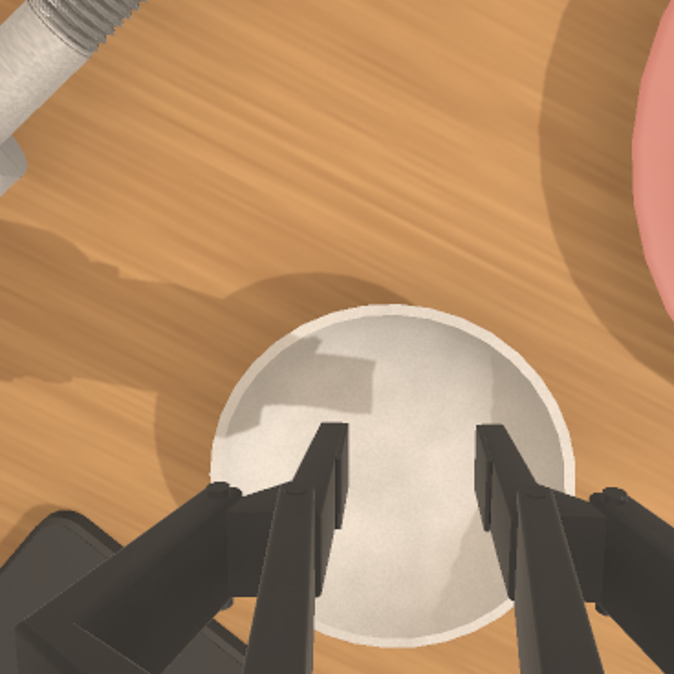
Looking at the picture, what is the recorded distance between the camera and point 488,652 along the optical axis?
23.1 centimetres

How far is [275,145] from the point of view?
0.659 ft

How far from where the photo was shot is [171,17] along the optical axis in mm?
196

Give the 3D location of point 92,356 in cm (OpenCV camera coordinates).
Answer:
(-7.7, 0.6, 22.4)

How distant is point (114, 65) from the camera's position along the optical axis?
0.202 metres

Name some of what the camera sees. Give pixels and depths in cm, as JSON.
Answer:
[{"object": "bowl", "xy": [400, 460], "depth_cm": 21.5}, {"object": "bolt", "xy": [44, 41], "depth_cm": 17.5}]

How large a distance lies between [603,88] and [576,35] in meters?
0.017

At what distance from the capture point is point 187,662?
0.235 m

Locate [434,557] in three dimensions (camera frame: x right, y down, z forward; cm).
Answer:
(3.2, 7.0, 21.8)

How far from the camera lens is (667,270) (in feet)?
0.575

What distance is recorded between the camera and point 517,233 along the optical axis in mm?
198

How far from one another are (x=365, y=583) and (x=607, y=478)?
8.4 centimetres

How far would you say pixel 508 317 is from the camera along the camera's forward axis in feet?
0.669
